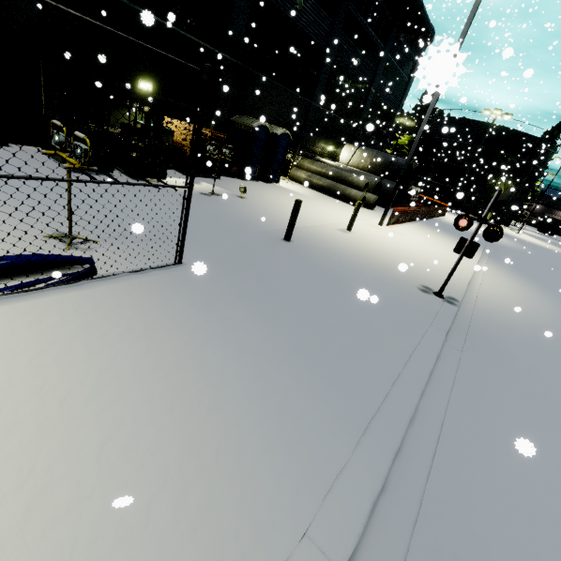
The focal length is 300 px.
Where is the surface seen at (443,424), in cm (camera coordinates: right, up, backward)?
(221, -195, -399)

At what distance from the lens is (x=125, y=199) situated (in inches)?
324

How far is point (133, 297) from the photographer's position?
13.8ft

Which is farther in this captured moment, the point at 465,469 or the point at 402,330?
the point at 402,330

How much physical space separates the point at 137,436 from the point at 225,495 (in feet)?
2.89

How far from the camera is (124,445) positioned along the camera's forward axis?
8.09 ft

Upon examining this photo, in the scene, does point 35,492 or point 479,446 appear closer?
point 35,492

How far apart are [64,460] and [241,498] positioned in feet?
4.46

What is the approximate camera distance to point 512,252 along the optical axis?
22333 millimetres

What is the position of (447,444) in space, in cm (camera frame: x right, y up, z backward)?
(213, -209, -376)

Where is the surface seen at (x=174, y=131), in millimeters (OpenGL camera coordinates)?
(-4378, 6198, -12681)

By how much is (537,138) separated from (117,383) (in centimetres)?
5675

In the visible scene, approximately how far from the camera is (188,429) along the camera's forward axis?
8.96 ft

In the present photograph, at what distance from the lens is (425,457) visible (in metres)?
3.38

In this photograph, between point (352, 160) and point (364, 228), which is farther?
point (352, 160)

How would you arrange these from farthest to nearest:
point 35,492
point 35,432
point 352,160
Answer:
point 352,160 > point 35,432 > point 35,492

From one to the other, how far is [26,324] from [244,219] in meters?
6.98

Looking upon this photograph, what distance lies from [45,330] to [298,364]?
9.53 feet

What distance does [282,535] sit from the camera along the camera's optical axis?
2.20 m

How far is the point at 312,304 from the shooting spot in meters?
5.51

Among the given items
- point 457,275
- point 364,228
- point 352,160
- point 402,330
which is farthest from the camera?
point 352,160

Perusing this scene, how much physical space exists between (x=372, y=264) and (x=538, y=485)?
6.05 m

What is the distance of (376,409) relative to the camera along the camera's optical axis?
3584 millimetres
